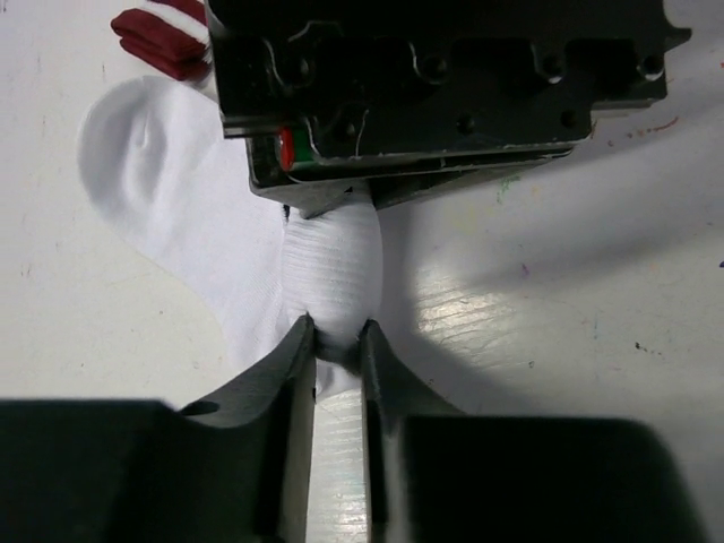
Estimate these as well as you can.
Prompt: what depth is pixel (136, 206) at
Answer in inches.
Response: Maybe 9.4 inches.

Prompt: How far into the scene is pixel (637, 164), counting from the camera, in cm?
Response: The camera is 13.3 centimeters from pixel (637, 164).

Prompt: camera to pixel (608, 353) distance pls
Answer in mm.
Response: Depth: 128 millimeters.

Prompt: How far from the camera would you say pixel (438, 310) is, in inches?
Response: 6.1 inches or so.

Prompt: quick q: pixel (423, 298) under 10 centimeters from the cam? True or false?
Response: false

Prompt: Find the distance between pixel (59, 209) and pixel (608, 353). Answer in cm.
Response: Straight line: 30.8 centimeters.

